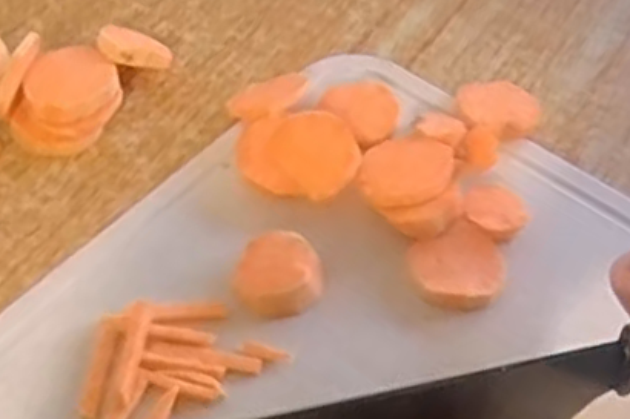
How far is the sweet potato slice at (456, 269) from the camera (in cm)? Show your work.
Endpoints: (417, 290), (498, 246)
Physical size: about 3.0 cm
Size in the image = sqrt((498 - 417)^2 + (290 - 246)^2) = 92 px
Focal length: about 870 px
Distance = focal length * physical size / size in the image = 870 * 3.0 / 92 = 28.4 cm
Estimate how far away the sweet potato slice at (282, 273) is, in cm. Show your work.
Endpoints: (232, 274), (322, 274)
Physical size: about 2.9 cm
Size in the image = 322 - 232 = 90 px
Distance = focal length * physical size / size in the image = 870 * 2.9 / 90 = 28.0 cm
